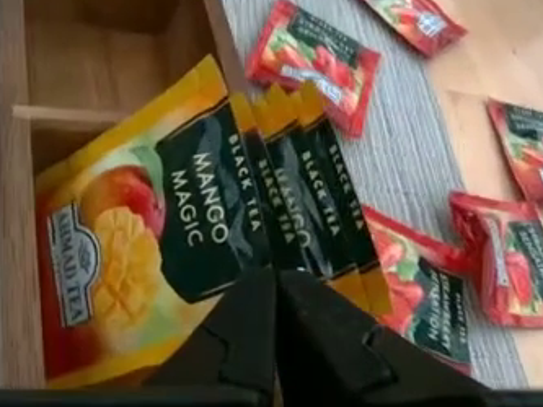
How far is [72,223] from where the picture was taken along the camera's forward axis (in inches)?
5.48

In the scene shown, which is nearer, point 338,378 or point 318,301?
point 338,378

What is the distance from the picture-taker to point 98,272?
0.132 m

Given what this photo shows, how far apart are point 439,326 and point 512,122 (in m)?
0.164

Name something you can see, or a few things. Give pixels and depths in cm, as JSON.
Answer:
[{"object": "wooden tray", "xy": [26, 122], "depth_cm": 13.5}, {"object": "yellow mango sachets", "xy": [145, 222], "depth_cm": 13.3}]

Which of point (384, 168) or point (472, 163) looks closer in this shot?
point (384, 168)

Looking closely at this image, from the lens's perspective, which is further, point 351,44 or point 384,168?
point 351,44

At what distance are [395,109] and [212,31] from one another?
0.137 meters

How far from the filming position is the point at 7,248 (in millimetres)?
119

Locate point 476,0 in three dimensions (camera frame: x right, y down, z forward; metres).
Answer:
(0.151, -0.151, 0.401)

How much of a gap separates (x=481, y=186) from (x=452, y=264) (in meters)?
0.065

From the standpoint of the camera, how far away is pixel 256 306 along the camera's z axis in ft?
0.272

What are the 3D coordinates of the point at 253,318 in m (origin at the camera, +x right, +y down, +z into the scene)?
(-0.003, 0.017, 0.079)

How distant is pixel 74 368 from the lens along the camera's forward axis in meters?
0.125

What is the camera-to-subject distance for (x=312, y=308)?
3.28 inches

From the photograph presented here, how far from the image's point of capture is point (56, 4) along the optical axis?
19.4cm

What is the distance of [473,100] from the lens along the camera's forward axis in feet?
1.077

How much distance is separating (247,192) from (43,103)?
0.335 feet
